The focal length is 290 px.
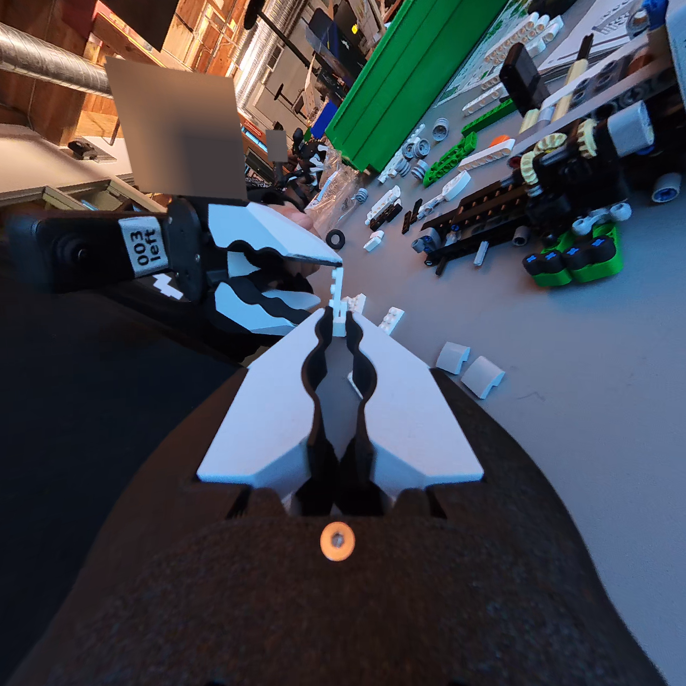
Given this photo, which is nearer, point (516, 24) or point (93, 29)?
point (516, 24)

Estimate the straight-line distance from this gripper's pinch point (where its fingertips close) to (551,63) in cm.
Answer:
25.9

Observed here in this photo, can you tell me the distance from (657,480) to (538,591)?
0.075 m

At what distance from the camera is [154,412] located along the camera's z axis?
0.870 feet

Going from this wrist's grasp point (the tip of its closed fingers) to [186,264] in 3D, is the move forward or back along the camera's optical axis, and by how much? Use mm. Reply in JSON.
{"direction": "forward", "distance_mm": 59}

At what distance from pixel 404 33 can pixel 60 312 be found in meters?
0.535

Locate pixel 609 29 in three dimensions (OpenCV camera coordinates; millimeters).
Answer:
(173, -204, 187)

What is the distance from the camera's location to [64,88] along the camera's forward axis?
2878 millimetres

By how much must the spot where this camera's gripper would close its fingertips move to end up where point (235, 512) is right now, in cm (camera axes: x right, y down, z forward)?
(-2.1, 5.0, -9.4)

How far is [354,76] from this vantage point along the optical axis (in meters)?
1.166

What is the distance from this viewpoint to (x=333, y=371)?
0.920ft

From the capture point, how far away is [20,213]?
0.492 feet

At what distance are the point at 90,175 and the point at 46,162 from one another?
357 millimetres

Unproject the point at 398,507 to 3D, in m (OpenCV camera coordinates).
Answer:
(0.011, 0.033, 0.057)

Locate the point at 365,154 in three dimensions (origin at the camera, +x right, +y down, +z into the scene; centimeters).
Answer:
(3.6, -30.5, 46.6)

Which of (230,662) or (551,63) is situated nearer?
(230,662)

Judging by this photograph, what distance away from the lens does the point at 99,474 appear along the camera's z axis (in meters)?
0.213

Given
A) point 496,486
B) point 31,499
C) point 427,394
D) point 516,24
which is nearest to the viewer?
point 496,486

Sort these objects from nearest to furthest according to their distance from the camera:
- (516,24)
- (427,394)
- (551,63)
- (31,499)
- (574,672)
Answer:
(574,672) → (427,394) → (31,499) → (551,63) → (516,24)

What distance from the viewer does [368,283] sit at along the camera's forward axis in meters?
0.316

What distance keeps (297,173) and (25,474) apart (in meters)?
1.212

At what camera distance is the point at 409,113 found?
44.3cm

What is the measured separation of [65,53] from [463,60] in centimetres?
364.3

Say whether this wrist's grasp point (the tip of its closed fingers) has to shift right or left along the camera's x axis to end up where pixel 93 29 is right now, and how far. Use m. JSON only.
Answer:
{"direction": "left", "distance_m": 2.329}

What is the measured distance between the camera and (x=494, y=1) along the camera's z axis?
38.3cm

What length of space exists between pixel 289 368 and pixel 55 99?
4.715 m

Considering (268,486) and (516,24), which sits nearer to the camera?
(268,486)
